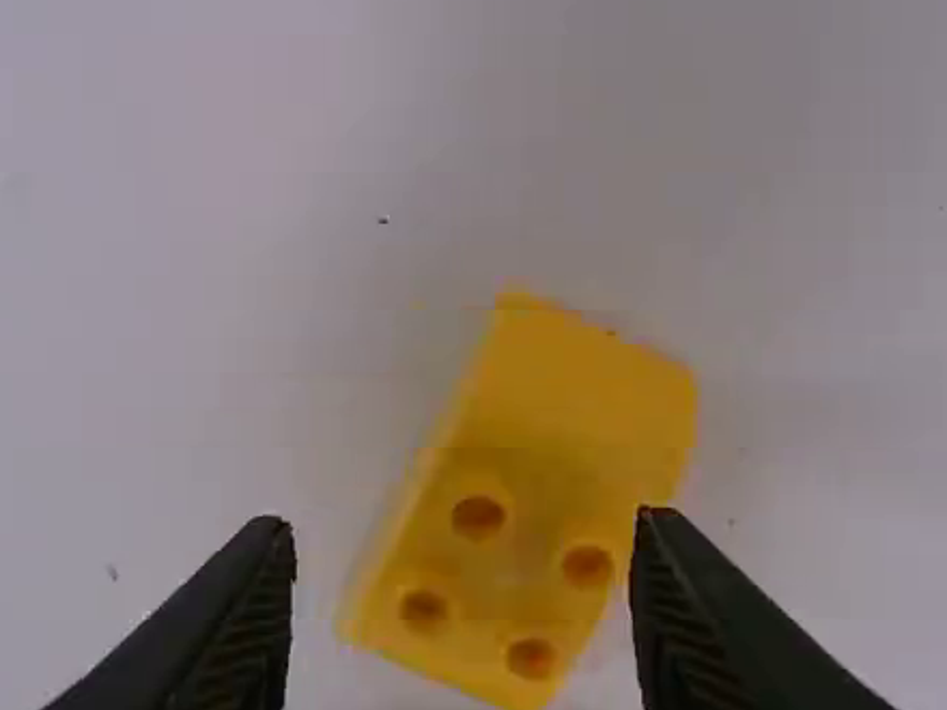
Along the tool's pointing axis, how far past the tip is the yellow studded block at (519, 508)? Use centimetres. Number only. 1.5
